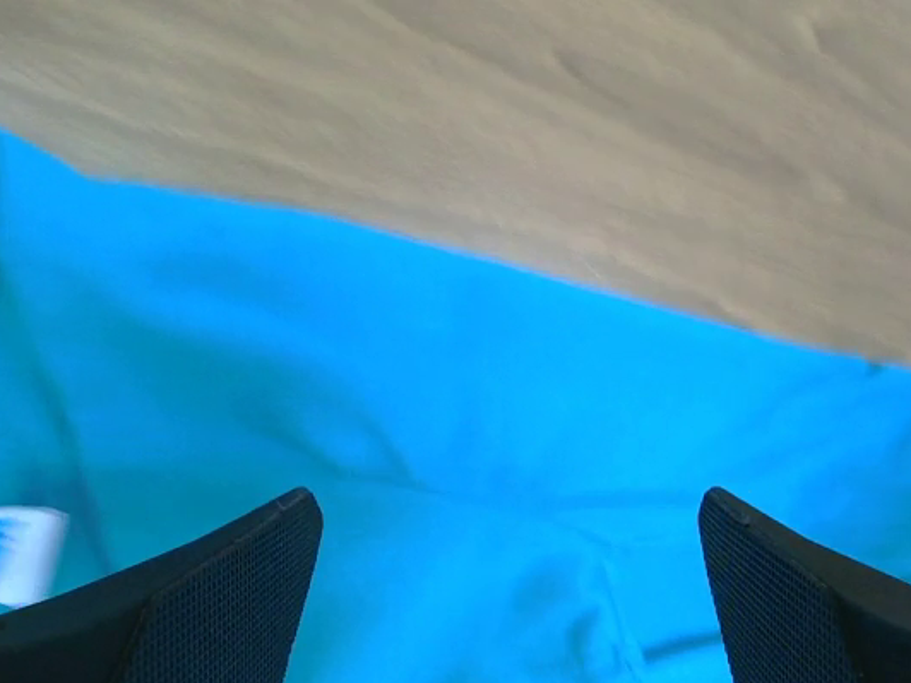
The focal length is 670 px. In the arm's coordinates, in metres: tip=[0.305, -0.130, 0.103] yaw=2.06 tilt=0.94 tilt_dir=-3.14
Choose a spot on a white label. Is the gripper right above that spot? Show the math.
White label: at (17, 577)
Going straight down, the gripper lands at: (372, 459)
Offset right in the picture ≈ -0.096 m
Offset up in the picture ≈ -0.025 m
Picture right, in the arm's axes = (cos(yaw), sin(yaw)) = (cos(2.06), sin(2.06)) = (-0.470, 0.883)
Picture up, in the arm's axes = (-sin(yaw), cos(yaw)) = (-0.883, -0.470)
Move = offset right * picture right + offset up * picture up = -0.096 * (-0.470, 0.883) + (-0.025) * (-0.883, -0.470) = (0.067, -0.073) m
Goal = tip + move = (0.305, -0.130) + (0.067, -0.073) = (0.372, -0.203) m
Length of the move = sqrt(0.067^2 + (-0.073)^2) = 0.099 m
Lined up (within 0.02 m)? 0.099 >= 0.02, so no
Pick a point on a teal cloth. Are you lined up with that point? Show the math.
Teal cloth: at (507, 437)
Going straight down, the gripper lands at: (372, 459)
Offset right in the picture ≈ 0.052 m
Offset up in the picture ≈ 0.004 m
Picture right, in the arm's axes = (cos(yaw), sin(yaw)) = (cos(2.06), sin(2.06)) = (-0.470, 0.883)
Picture up, in the arm's axes = (-sin(yaw), cos(yaw)) = (-0.883, -0.470)
Move = offset right * picture right + offset up * picture up = 0.052 * (-0.470, 0.883) + 0.004 * (-0.883, -0.470) = (-0.028, 0.044) m
Goal = tip + move = (0.305, -0.130) + (-0.028, 0.044) = (0.277, -0.086) m
Length of the move = sqrt((-0.028)^2 + 0.044^2) = 0.052 m
Lined up (within 0.02 m)? 0.052 >= 0.02, so no
